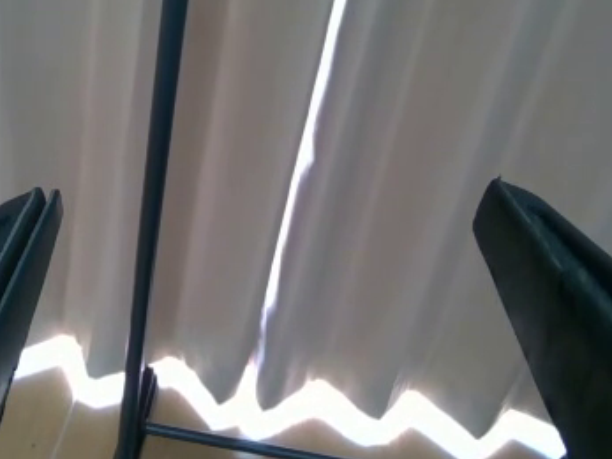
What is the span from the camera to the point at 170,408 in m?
0.951

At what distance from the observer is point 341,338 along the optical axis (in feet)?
3.114

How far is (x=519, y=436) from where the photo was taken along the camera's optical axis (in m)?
1.052

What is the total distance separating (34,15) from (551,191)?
2.256 feet

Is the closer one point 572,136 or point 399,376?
point 572,136

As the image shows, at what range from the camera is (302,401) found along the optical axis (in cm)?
100.2

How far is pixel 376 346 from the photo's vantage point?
939mm

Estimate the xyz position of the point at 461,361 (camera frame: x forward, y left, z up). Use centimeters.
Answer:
(96.9, -24.1, -20.9)

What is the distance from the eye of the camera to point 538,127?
2.520ft

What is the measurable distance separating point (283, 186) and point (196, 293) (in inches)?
10.25

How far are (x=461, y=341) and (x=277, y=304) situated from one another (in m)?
0.301

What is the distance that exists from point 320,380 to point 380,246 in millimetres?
292

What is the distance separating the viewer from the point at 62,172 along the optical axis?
78.6 cm

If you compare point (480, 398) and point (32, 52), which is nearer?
point (32, 52)

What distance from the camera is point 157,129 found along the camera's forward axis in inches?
21.31

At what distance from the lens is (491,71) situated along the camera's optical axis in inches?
27.47

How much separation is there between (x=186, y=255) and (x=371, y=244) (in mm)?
280

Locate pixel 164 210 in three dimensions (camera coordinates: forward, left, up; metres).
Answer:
(0.824, 0.209, 0.029)

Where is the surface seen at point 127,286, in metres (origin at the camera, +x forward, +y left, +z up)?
(0.861, 0.277, -0.087)

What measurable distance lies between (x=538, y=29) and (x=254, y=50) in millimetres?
319

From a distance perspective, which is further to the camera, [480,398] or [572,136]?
[480,398]
